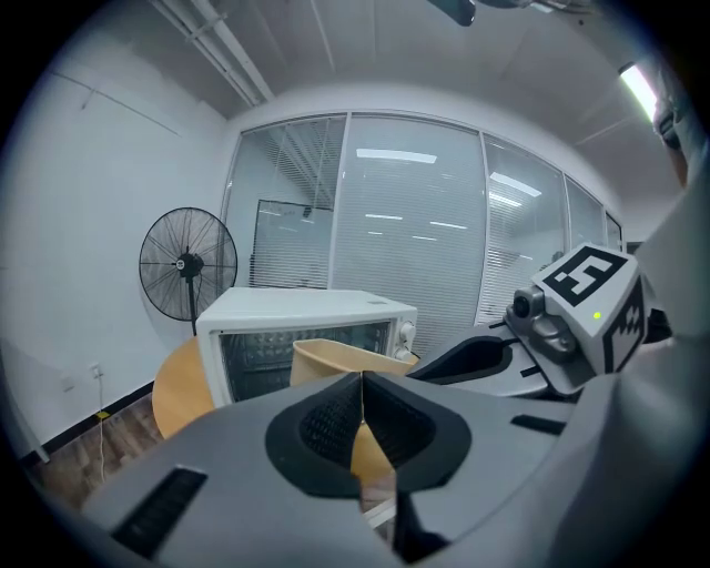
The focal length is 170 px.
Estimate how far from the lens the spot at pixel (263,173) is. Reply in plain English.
The spot at pixel (263,173) sits 116.3 centimeters from the camera.

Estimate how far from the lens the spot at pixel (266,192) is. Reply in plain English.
The spot at pixel (266,192) sits 117.9 centimeters from the camera.

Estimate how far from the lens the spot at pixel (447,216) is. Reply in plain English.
The spot at pixel (447,216) sits 101.0 centimeters from the camera.

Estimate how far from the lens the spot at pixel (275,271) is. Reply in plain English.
The spot at pixel (275,271) sits 124.5 centimeters from the camera.

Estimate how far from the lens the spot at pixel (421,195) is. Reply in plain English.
The spot at pixel (421,195) sits 101.7 centimeters from the camera.

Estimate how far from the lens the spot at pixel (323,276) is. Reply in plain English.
The spot at pixel (323,276) sits 119.1 centimeters from the camera.

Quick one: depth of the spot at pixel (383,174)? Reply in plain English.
The z-distance from the camera to the spot at pixel (383,174) is 103.1 centimeters.

